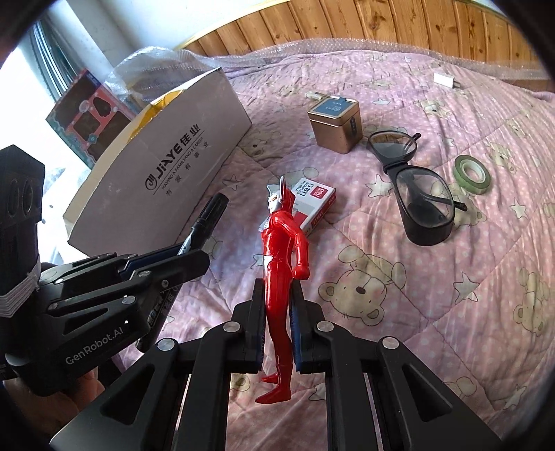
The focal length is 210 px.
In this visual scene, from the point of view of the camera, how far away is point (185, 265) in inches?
4.97

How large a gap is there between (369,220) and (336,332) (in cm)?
12.5

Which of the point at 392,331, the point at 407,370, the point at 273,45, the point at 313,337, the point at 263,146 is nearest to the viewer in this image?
the point at 407,370

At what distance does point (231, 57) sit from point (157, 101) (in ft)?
1.17

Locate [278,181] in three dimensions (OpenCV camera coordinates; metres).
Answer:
(0.004, -0.054, 0.239)

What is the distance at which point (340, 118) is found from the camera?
0.19 metres

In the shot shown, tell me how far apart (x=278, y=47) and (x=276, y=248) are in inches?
26.41

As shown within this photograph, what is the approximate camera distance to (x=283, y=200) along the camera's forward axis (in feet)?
0.41

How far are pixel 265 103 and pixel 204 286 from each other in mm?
358

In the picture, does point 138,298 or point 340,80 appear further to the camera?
point 340,80

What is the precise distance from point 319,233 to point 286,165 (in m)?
0.10

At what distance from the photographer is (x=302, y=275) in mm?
103

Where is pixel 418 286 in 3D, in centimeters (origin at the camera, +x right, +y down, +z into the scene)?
(10.7, 4.2, 12.9)

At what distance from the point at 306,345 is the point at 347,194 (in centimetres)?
15.8

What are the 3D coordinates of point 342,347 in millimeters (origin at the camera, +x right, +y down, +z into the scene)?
(24, 42, 65)

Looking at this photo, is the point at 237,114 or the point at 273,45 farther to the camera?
the point at 273,45

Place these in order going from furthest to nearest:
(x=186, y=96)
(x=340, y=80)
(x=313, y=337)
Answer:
(x=340, y=80) > (x=186, y=96) > (x=313, y=337)

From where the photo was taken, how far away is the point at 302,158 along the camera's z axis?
246 mm

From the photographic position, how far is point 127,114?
0.61 metres

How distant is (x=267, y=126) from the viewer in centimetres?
31.9

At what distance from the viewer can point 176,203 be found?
24.4cm

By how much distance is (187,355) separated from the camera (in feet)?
0.21

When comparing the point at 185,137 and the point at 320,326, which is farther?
the point at 185,137
